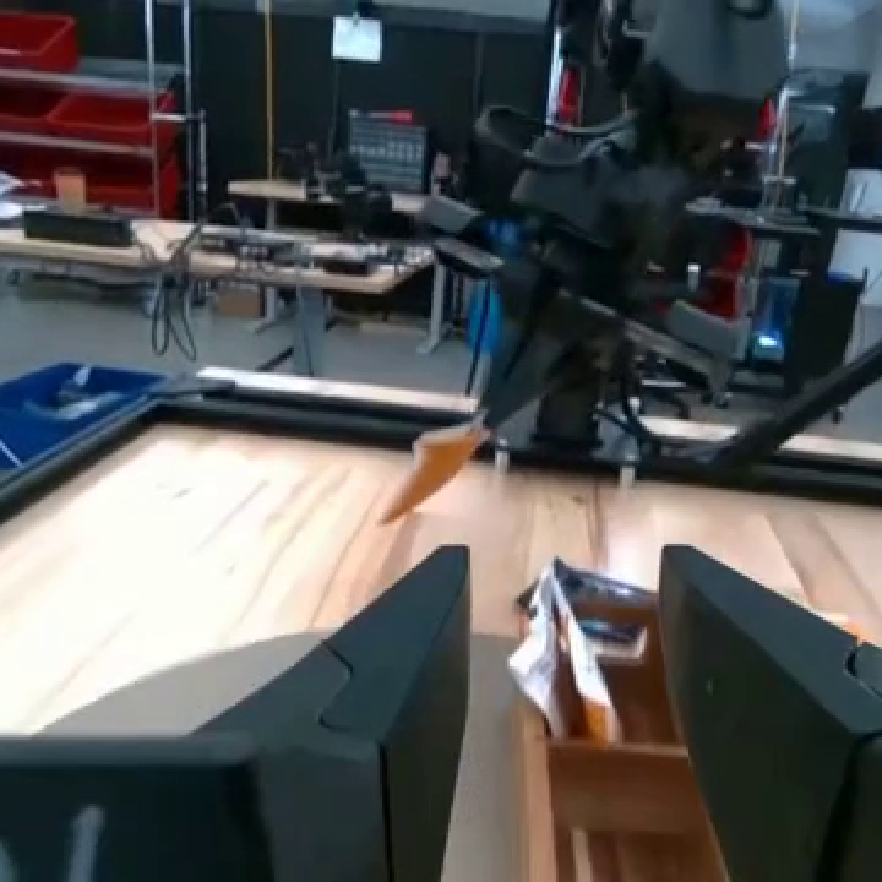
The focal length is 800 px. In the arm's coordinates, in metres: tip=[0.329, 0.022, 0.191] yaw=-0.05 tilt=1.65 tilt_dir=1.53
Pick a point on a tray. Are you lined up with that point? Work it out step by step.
Tray: pixel (625, 760)
Spot straight below the gripper: below the picture
Error right in the picture ≈ 0.052 m
Error up in the picture ≈ 0.152 m
Picture right, in the arm's axes = (cos(yaw), sin(yaw)) = (cos(-0.05), sin(-0.05)) = (0.999, -0.050)
Picture up, in the arm's axes = (-sin(yaw), cos(yaw)) = (0.050, 0.999)
Move = error right × picture right + error up × picture up = 0.052 × (0.999, -0.050) + 0.152 × (0.050, 0.999) = (0.060, 0.149) m
Target = tip + move = (0.329, 0.022) + (0.060, 0.149) = (0.389, 0.171) m
Length of the move = √(0.060² + 0.149²) = 0.161 m
Lined up (within 0.02 m)? 0.161 ≥ 0.02, so no
